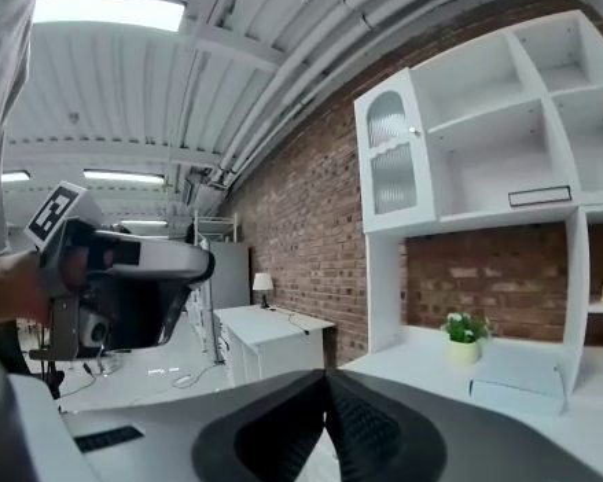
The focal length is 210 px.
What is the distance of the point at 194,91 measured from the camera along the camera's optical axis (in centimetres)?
181.9

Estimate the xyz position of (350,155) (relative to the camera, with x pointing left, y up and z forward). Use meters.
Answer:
(-0.318, 0.574, 1.330)

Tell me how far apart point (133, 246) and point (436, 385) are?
2.391 ft

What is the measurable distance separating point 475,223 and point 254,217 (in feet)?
7.992

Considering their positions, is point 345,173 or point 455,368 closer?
point 455,368

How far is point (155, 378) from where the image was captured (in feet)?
5.776

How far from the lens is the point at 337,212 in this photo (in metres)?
1.406

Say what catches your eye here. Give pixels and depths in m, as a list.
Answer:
- cabinet door (393, 164): 0.710 m

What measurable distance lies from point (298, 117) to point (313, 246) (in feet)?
4.187

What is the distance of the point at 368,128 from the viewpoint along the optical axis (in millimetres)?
812

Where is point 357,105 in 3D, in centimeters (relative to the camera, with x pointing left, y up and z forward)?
(-24.3, 63.7, 86.9)

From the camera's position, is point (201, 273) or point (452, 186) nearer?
point (201, 273)

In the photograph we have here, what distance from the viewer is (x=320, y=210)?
1.557m

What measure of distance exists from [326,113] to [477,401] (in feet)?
6.391

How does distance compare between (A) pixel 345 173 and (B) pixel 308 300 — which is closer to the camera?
(A) pixel 345 173

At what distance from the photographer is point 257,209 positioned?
261.5 cm

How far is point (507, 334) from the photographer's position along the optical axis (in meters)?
0.518

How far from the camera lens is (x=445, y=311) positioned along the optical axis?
75.2 cm
